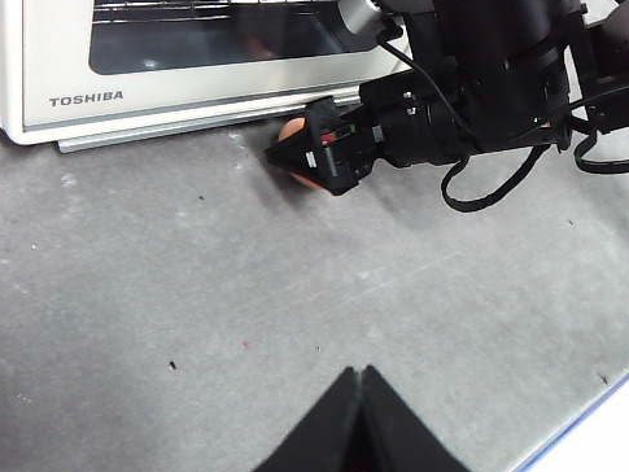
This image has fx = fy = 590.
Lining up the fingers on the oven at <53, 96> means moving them 0.17 m to the left and 0.03 m up.
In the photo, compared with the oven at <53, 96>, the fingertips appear lower.
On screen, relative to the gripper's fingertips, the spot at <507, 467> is lower.
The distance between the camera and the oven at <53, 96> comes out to 0.32 m.
